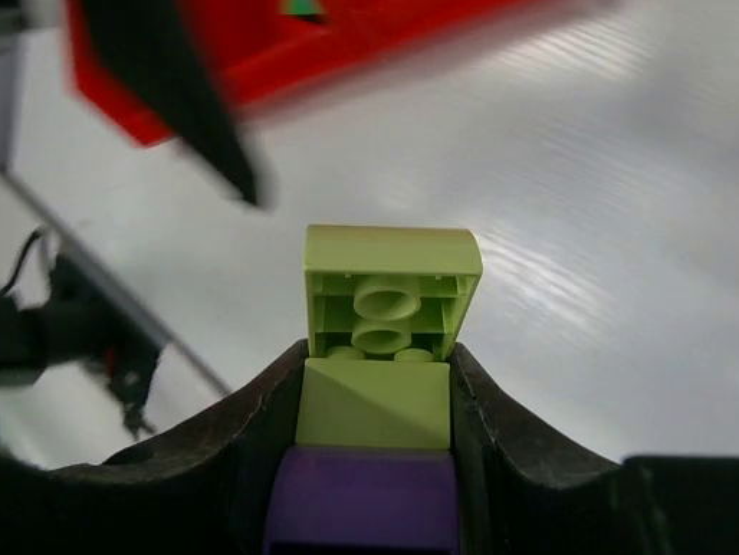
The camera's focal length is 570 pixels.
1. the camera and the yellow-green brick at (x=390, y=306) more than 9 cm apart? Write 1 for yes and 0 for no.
1
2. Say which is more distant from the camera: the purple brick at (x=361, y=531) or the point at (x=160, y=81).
the point at (x=160, y=81)
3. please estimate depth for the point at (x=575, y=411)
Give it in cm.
29.4 cm
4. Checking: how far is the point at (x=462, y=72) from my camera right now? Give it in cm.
31.5 cm
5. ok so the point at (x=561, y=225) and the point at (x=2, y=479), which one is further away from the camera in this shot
the point at (x=561, y=225)
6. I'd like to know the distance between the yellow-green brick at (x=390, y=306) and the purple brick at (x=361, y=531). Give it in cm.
4.4 cm
